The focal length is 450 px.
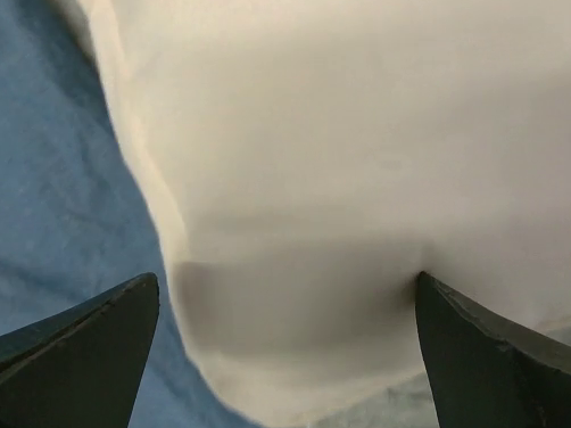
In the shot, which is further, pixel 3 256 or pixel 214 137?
pixel 3 256

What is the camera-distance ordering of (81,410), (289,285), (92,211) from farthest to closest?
(92,211)
(289,285)
(81,410)

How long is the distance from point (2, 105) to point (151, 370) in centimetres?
15.8

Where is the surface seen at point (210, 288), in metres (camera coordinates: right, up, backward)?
(-0.027, -0.027, -0.161)

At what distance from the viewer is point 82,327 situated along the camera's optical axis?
0.324 feet

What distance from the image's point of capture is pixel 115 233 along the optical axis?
0.234 metres

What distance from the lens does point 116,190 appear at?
0.760 feet

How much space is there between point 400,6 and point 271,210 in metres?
0.095

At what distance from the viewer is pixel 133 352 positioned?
0.417ft

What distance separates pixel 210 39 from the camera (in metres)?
0.178

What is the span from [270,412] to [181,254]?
0.071 metres

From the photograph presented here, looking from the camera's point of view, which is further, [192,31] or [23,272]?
[23,272]

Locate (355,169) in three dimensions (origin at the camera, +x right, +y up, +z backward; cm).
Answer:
(2.6, 1.7, -16.6)

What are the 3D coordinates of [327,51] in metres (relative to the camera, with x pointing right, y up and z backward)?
(0.016, 0.063, -0.174)

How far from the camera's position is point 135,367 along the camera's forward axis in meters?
0.129

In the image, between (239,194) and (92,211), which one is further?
(92,211)

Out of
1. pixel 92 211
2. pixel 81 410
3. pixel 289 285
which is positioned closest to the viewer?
pixel 81 410

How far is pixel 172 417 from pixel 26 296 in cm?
10.2

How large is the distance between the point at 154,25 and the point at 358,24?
0.082 m

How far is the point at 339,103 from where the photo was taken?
0.562ft

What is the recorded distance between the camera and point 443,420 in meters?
0.116

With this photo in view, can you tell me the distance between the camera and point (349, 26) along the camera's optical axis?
6.90 inches

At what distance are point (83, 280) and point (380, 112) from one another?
17.5cm
